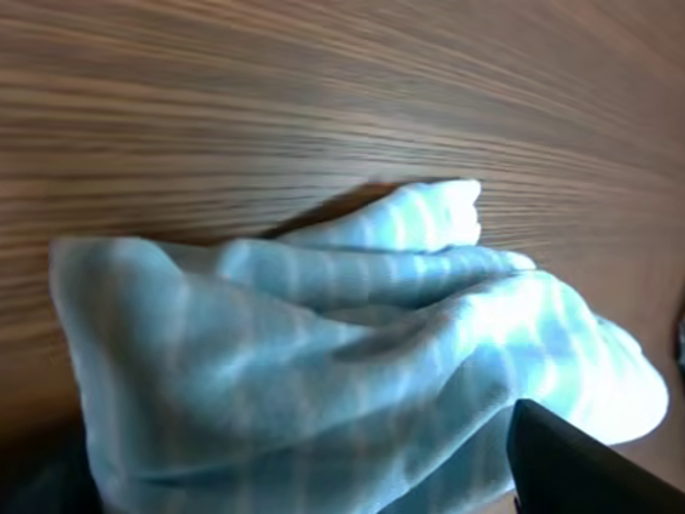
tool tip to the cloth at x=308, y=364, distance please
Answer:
It measures 0.013 m.
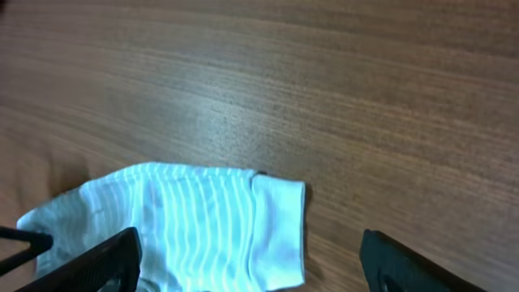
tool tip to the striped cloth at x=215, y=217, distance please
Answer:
It measures 0.108 m.
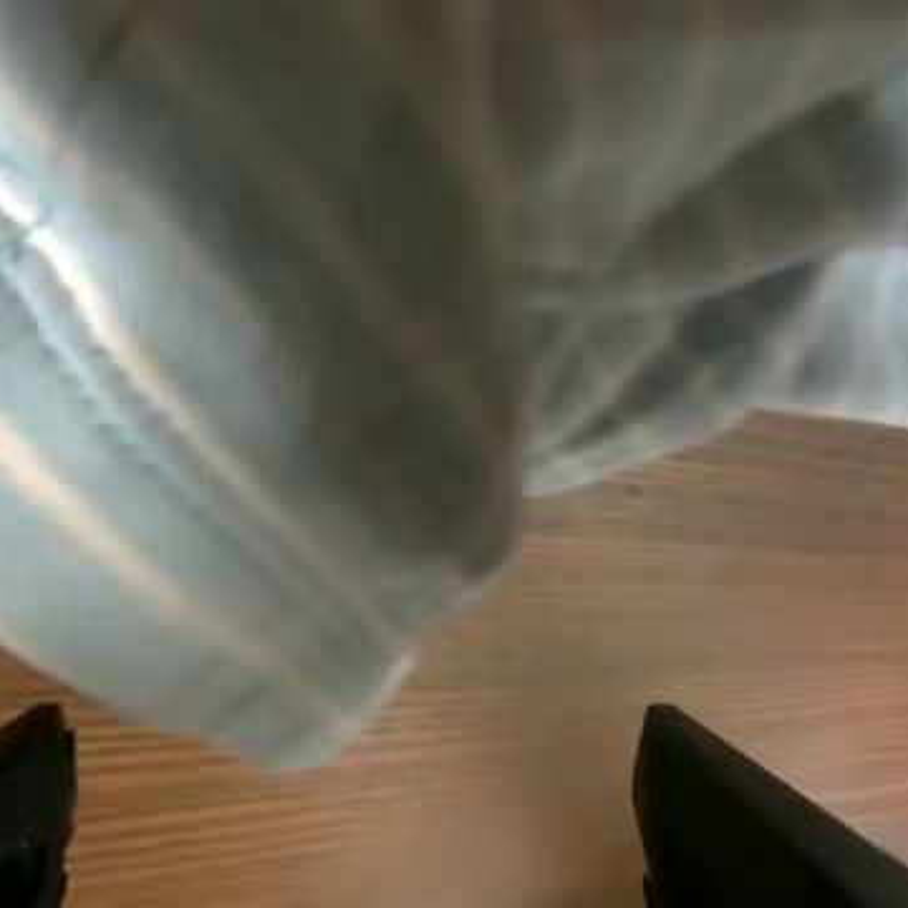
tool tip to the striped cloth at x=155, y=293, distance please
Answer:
It measures 0.060 m.
